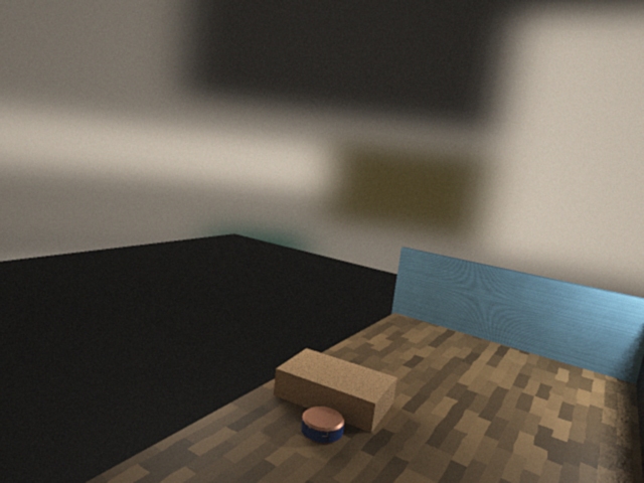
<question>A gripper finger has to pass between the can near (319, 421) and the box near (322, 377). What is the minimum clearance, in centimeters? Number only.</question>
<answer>1.8</answer>
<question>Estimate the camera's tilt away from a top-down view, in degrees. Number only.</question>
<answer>79</answer>
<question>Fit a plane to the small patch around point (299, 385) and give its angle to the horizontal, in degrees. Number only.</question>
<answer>90</answer>
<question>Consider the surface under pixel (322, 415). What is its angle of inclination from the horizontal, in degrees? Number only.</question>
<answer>0</answer>
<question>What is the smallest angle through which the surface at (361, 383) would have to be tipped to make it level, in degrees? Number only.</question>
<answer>0</answer>
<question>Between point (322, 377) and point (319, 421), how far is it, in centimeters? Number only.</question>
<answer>12.4</answer>
